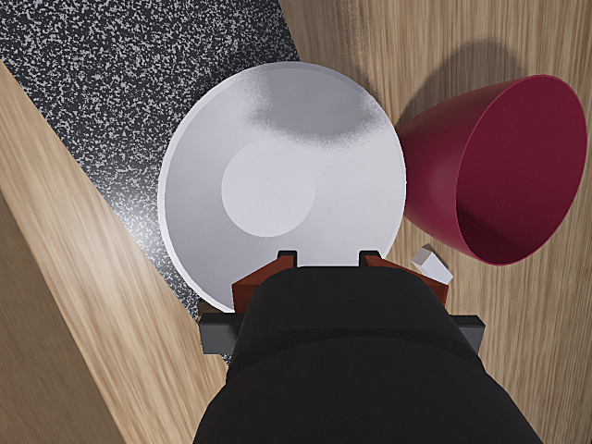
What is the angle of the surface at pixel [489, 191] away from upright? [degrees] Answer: approx. 13 degrees
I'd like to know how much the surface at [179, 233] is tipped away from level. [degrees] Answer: approx. 62 degrees
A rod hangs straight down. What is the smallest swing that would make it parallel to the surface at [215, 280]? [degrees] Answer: approx. 29 degrees
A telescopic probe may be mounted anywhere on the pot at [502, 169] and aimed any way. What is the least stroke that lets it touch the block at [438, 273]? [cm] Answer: approx. 4.5 centimetres
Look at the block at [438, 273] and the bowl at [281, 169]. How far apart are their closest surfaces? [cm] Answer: approx. 14.4 centimetres
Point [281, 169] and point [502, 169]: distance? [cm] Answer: approx. 27.4 centimetres
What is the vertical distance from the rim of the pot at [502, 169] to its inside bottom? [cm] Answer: approx. 12.6 centimetres
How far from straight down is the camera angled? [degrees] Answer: approx. 26 degrees
